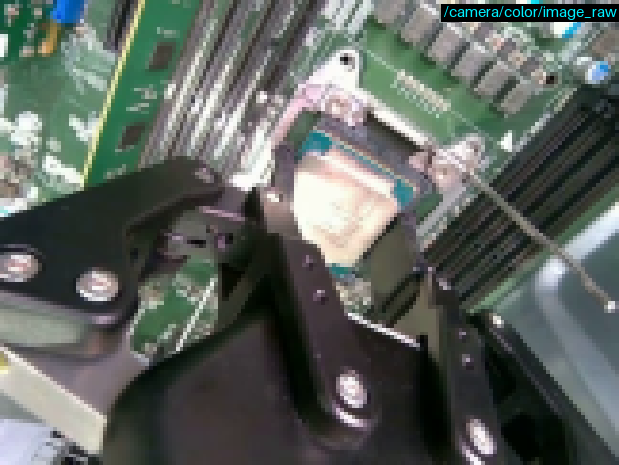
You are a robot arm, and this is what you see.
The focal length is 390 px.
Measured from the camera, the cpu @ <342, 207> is 5.7in away.
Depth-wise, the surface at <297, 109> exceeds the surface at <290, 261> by 2.2in.
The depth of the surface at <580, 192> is 5.8in.
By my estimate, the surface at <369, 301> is 7.2in from the camera.
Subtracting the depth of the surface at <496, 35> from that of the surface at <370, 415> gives -2.5in.
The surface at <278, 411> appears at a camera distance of 2.4in.
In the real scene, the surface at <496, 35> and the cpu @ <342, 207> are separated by 3.0in, point to point.
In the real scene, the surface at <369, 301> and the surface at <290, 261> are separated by 4.3in, point to point.
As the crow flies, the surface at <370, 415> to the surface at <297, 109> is 4.2in.
